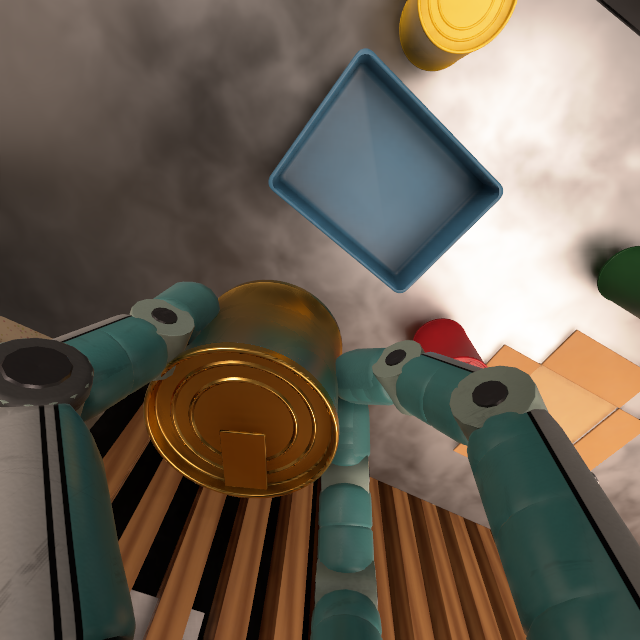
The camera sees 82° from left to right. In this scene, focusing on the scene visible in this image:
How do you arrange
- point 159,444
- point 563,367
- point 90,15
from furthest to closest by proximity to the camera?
point 563,367, point 90,15, point 159,444

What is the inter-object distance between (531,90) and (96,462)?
1.448 feet

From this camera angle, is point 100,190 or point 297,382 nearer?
point 297,382

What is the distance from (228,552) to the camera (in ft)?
3.254

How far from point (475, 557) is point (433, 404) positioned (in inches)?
62.63

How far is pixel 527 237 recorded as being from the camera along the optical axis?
0.409 m

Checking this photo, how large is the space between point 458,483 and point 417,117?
531 mm

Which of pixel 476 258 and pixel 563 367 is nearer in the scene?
pixel 476 258

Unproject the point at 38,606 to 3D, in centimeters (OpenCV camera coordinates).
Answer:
(-3.2, 3.2, 4.2)

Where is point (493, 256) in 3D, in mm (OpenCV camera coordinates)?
(198, -73, 421)

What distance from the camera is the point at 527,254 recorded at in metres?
0.418

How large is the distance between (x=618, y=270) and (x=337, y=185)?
0.317m

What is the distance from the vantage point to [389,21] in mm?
328

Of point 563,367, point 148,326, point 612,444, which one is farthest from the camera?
point 612,444

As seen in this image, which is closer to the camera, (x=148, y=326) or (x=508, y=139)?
(x=148, y=326)

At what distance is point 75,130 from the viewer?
0.381 metres

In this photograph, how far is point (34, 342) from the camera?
0.070 m

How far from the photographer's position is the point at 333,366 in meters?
0.120

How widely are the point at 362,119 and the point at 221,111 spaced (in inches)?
5.52

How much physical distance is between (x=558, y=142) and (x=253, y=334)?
40.8cm

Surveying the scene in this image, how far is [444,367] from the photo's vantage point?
93 mm

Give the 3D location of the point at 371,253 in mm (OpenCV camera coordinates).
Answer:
(59, -76, 421)

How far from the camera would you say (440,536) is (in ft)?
4.351
